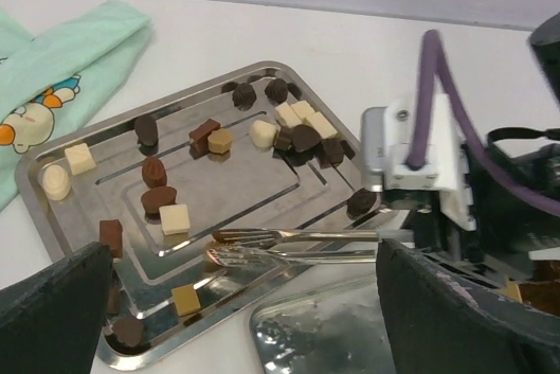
Input: What's the remaining forward stroke to the steel tray at (x=237, y=191) (centimeters)? Write can't see it for anything that's not in the picture.
Output: 23.0 centimetres
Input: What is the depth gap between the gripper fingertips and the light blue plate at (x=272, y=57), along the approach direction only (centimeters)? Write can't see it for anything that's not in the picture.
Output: can't see it
Input: At which pixel can you see a chocolate, and how far away, in centimeters? Write can't see it for anything that's not in the picture.
Output: (x=175, y=218), 44.6 centimetres
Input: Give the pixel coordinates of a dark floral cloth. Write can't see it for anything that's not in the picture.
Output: can't see it
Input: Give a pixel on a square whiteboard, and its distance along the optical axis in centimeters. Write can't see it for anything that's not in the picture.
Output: can't see it
Input: How much farther forward along the gripper's pointing direction is the mint-green printed cloth than the fingertips (centimeters)? Write can't see it for anything that's not in the picture.
Output: 30.2 centimetres
